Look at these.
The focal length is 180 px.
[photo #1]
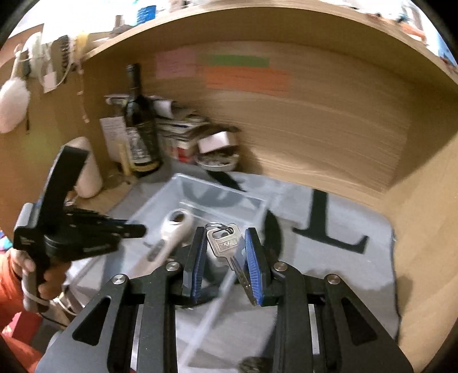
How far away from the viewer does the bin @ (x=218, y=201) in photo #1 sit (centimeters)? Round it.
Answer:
30
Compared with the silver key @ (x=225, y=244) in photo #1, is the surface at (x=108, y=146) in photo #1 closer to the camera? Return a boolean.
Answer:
False
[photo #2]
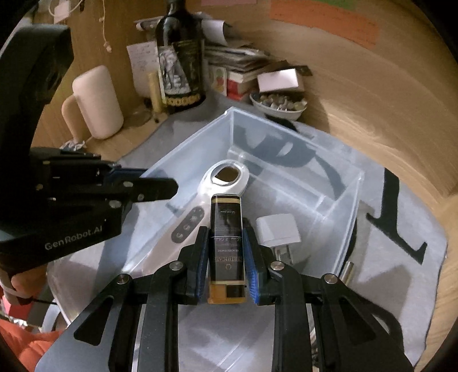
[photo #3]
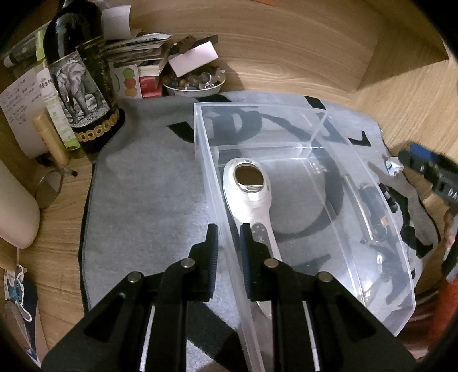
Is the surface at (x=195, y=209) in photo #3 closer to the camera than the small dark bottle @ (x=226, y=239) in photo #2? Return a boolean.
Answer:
False
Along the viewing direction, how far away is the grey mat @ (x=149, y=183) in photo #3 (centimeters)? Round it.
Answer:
18
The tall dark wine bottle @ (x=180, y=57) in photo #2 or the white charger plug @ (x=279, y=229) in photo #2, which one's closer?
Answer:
white charger plug
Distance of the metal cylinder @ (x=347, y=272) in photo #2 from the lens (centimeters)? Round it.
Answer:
14
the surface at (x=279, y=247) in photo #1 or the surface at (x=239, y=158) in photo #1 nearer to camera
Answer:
surface at (x=279, y=247) in photo #1
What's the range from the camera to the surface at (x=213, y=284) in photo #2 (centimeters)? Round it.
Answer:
10
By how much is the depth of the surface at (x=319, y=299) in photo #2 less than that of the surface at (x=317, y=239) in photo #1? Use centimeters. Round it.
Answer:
23
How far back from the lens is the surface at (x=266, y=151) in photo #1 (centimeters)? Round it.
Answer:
44
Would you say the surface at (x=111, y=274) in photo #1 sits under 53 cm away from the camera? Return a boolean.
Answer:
True
